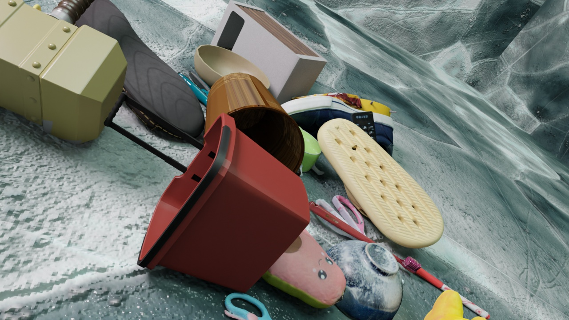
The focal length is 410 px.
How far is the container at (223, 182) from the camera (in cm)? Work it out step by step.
Edges: (122, 93), (245, 290)
Physical span across the line of sight ≈ 22.7 cm
Span in pixels = √((245 - 122)² + (290 - 93)²) = 232 px
Depth = focal length · physical span / span in pixels = 410 · 22.7 / 232 = 40.1 cm
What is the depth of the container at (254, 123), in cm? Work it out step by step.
Edges: (207, 98), (304, 142)
Physical span across the line of sight ≈ 15.3 cm
Span in pixels = √((304 - 207)² + (142 - 98)²) = 107 px
Depth = focal length · physical span / span in pixels = 410 · 15.3 / 107 = 58.6 cm
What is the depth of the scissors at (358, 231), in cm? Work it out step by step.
Edges: (314, 203), (401, 264)
Physical span across the line of sight ≈ 15.5 cm
Span in pixels = √((401 - 314)² + (264 - 203)²) = 106 px
Depth = focal length · physical span / span in pixels = 410 · 15.5 / 106 = 60.0 cm
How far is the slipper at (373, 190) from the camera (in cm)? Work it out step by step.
Edges: (320, 127), (434, 244)
Physical span across the line of sight ≈ 27.2 cm
Span in pixels = √((434 - 320)² + (244 - 127)²) = 163 px
Depth = focal length · physical span / span in pixels = 410 · 27.2 / 163 = 68.4 cm
